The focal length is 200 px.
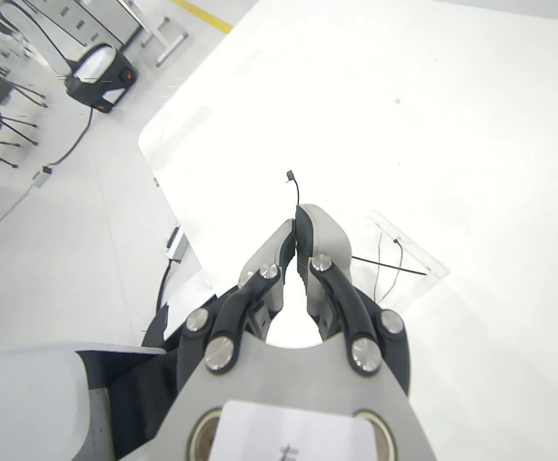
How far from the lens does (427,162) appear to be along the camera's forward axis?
0.824ft

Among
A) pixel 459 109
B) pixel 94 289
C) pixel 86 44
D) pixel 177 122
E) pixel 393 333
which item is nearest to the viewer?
pixel 393 333

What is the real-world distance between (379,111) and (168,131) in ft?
1.63

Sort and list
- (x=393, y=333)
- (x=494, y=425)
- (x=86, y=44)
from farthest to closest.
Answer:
(x=86, y=44)
(x=494, y=425)
(x=393, y=333)

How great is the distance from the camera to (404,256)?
0.760 ft

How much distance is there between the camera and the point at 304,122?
34.5 cm

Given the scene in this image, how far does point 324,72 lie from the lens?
35.8cm

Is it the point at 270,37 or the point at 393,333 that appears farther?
the point at 270,37

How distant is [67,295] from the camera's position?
157.4cm

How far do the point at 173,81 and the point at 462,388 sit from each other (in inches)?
104.79

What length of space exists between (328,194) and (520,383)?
265 millimetres

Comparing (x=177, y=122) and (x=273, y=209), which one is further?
(x=177, y=122)

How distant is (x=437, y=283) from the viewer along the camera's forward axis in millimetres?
214

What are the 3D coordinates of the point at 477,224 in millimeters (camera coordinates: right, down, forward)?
(200, 10, 215)

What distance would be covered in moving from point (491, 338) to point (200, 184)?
0.47 meters

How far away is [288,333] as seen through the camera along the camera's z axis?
0.26 metres

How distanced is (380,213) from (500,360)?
17.6 centimetres

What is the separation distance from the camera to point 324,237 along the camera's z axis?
100 millimetres

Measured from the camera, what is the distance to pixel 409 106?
281 millimetres

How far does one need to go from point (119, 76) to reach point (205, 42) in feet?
3.26

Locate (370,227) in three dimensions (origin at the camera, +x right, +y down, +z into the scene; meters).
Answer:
(0.098, 0.016, 0.255)

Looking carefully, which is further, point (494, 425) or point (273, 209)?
point (273, 209)

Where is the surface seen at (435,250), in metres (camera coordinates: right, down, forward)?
(0.160, 0.041, 0.222)
